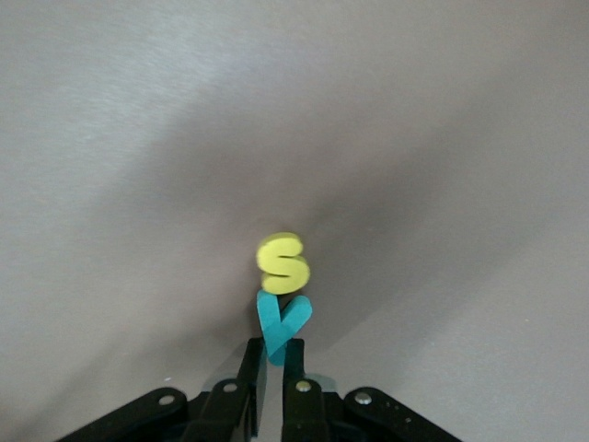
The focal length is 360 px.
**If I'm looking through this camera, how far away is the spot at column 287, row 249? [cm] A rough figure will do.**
14 cm

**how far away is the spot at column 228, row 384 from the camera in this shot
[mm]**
118 mm

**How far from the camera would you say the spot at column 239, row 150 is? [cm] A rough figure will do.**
14 cm

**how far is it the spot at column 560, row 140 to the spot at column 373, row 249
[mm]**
96 mm

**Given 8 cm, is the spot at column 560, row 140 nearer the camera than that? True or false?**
false

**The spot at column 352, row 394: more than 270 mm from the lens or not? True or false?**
false

